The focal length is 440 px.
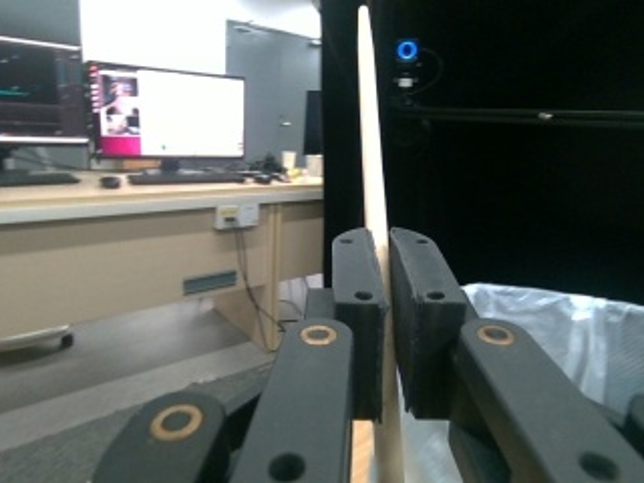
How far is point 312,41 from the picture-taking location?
5113 mm

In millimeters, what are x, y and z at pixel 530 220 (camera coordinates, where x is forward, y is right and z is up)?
(1272, 617, 62)

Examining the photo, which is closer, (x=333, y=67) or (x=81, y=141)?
(x=333, y=67)

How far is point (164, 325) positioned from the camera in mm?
2140

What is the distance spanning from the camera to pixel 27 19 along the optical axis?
173.5 centimetres

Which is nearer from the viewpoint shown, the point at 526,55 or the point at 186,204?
the point at 526,55

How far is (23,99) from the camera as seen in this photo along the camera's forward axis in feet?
4.928

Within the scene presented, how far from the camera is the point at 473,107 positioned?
1360 millimetres

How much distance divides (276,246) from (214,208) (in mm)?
322

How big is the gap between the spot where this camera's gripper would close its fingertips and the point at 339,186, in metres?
1.491

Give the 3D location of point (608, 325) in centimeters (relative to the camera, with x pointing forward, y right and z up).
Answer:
(32.4, 21.8, -6.4)

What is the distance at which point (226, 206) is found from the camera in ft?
5.342

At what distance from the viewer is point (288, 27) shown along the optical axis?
491.3 cm

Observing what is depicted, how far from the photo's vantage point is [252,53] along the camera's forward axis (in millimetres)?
4796

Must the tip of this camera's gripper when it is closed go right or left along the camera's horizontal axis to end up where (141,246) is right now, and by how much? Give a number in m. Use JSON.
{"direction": "left", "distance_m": 0.621}

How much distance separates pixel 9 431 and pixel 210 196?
0.976 m

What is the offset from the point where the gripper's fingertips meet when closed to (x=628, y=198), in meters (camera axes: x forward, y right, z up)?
(0.933, 0.743, 0.114)

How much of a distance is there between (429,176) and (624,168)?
639 millimetres

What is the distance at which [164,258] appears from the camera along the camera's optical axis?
1.549m

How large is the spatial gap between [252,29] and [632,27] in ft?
14.395

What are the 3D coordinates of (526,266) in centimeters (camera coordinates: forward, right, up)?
(129.8, 61.7, -7.6)

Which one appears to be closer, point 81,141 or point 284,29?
point 81,141

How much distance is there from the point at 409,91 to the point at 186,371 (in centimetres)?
137.5

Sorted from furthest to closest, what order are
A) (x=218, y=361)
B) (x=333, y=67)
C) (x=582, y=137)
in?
1. (x=218, y=361)
2. (x=333, y=67)
3. (x=582, y=137)

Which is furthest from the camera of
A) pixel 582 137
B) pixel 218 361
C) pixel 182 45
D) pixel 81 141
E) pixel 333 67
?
pixel 182 45

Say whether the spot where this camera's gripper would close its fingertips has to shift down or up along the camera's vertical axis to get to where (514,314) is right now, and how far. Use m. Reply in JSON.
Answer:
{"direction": "down", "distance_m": 0.051}

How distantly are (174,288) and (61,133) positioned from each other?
2.259 ft
